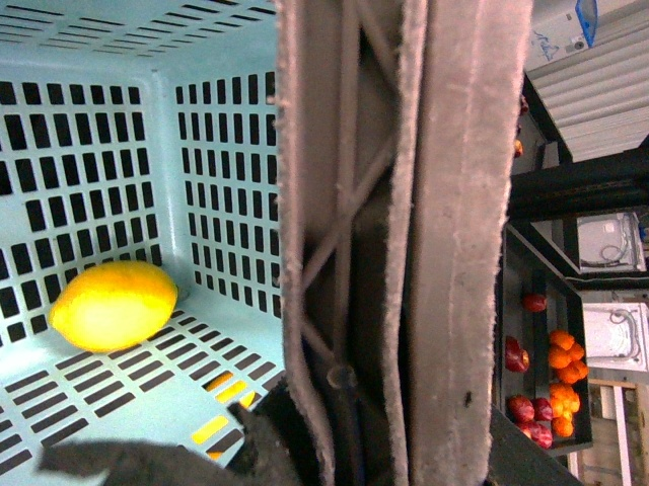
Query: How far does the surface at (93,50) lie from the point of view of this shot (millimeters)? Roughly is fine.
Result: about 249 mm
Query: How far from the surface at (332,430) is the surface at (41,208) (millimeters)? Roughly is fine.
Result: about 279 mm
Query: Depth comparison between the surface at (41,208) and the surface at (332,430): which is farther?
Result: the surface at (41,208)
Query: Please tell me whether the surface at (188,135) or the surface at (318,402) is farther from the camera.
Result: the surface at (188,135)
